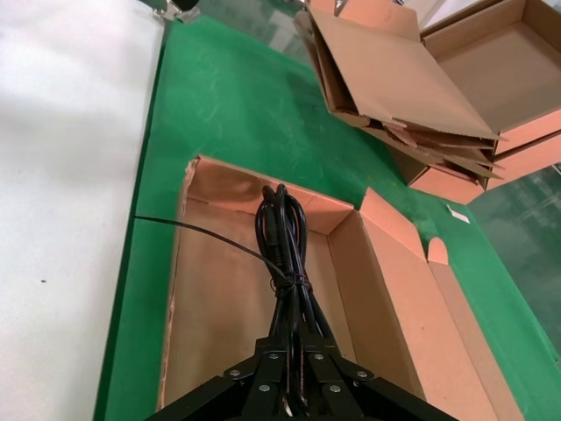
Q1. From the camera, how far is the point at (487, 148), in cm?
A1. 49.4 cm

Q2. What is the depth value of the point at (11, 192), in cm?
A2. 26.5 cm

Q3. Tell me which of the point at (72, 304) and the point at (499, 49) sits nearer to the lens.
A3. the point at (72, 304)

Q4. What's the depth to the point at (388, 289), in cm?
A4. 32.2 cm

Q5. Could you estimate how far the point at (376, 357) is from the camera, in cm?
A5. 30.5 cm

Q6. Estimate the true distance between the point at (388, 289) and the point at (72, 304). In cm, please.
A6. 26.2 cm

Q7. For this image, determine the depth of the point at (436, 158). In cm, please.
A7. 52.5 cm

